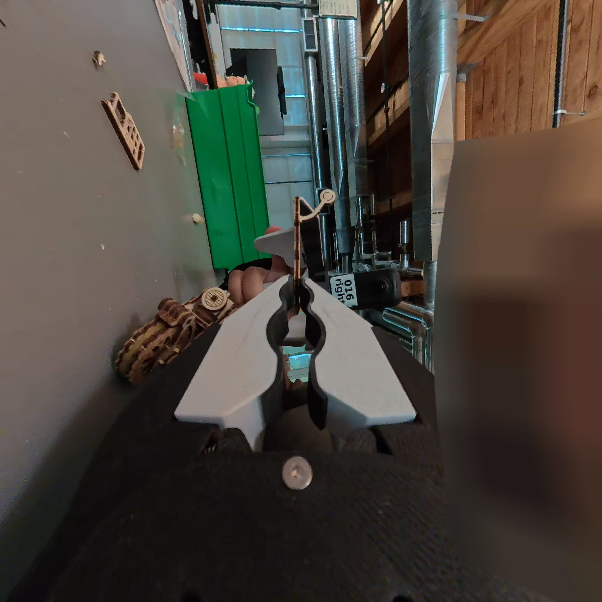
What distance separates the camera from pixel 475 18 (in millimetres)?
2226

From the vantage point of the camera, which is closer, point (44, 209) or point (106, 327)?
point (44, 209)

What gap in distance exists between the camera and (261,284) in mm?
255

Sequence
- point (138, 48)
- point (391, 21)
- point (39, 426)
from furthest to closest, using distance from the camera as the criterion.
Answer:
point (391, 21), point (138, 48), point (39, 426)

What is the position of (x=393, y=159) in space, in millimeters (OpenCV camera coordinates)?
(1462, -2248, 4012)

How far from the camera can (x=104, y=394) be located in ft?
0.338

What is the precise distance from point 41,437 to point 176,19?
588 mm

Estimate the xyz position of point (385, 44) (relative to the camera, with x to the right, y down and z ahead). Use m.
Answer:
(1.187, -3.609, 3.560)

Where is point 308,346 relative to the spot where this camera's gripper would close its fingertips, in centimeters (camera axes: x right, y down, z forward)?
(0.6, 4.7, 3.1)

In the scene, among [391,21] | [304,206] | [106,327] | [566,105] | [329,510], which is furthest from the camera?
[391,21]

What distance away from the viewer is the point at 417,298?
337.3 cm

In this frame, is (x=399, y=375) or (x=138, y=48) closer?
(x=399, y=375)

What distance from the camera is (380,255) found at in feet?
13.591

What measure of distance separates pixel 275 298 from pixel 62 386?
7.7cm

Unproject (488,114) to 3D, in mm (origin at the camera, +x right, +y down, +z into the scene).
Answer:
(2011, -1998, 2703)

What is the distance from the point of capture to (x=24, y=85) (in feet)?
0.276

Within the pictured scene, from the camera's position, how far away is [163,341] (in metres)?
0.116

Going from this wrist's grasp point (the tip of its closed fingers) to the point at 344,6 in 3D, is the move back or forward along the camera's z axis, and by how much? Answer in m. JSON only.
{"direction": "forward", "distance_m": 1.921}

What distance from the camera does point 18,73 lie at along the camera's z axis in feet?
0.271

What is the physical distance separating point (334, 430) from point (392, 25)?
17.110ft

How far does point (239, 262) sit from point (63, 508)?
371 millimetres

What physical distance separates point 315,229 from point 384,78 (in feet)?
16.174

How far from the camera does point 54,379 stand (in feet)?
0.262

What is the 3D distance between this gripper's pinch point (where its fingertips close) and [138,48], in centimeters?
23.3

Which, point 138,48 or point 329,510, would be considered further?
point 138,48

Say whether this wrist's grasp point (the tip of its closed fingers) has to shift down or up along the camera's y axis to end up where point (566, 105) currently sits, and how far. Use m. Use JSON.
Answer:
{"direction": "up", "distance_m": 1.565}

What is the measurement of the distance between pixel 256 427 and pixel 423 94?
3353mm
